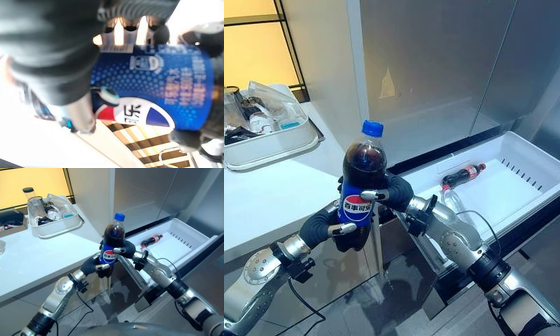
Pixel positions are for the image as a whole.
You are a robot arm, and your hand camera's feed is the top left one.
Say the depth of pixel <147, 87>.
8.4cm
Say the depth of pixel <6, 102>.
10.1cm
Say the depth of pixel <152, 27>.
10.3cm
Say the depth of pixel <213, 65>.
8.0cm
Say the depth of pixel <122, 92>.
8.7cm
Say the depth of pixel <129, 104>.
8.8cm
